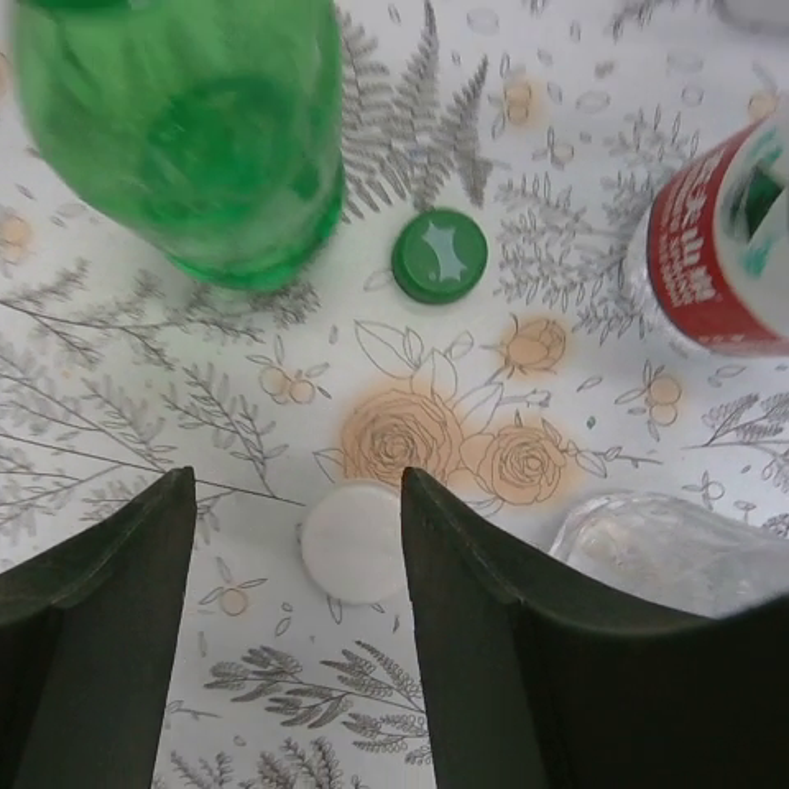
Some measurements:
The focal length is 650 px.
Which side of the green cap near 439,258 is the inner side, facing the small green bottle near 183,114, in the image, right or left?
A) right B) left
B)
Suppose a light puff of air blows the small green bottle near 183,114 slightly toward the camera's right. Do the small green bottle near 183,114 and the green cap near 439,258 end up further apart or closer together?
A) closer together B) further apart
A)
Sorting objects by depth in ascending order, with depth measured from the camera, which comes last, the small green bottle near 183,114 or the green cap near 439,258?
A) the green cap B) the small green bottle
A)
